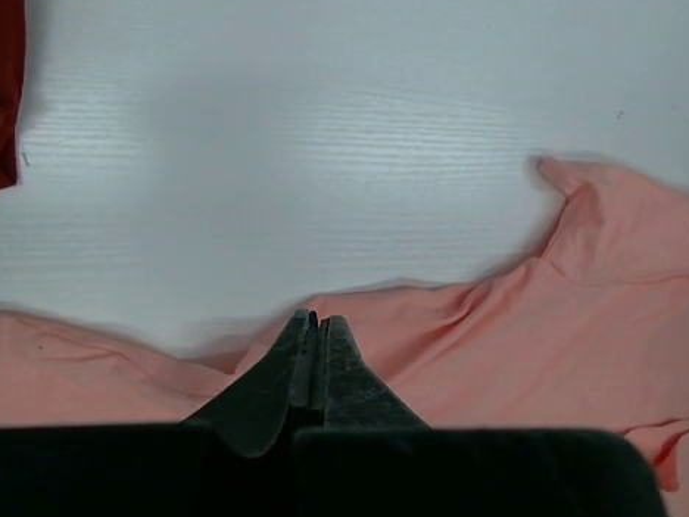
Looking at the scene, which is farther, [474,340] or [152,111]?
[474,340]

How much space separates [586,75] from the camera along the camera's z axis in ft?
1.219

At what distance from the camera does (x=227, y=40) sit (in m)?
0.306

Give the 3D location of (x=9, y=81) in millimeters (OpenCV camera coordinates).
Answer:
(-149, -78, 253)

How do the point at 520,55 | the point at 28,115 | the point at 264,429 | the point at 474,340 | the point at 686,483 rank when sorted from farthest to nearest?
1. the point at 686,483
2. the point at 474,340
3. the point at 520,55
4. the point at 28,115
5. the point at 264,429

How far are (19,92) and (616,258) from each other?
37.3 cm

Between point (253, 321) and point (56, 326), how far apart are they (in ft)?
0.351

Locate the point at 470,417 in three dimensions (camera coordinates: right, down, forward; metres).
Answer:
(0.087, 0.110, 0.400)

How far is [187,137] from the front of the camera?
31.1 centimetres

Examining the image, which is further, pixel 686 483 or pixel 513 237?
pixel 686 483

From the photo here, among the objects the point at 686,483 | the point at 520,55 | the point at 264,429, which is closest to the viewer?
the point at 264,429

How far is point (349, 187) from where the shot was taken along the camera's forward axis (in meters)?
0.343

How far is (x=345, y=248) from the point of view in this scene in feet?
1.147

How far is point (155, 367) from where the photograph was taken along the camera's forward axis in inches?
13.04

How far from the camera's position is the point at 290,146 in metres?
0.328

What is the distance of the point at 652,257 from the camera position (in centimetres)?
40.6

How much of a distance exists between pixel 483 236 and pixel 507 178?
4.0 centimetres

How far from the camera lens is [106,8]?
0.942 feet

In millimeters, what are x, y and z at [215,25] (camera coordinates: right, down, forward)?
(-68, -123, 303)

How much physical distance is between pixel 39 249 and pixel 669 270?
41.1 centimetres

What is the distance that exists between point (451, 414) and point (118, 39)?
1.006 ft

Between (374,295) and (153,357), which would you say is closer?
(153,357)

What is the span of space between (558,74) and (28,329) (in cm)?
34.8
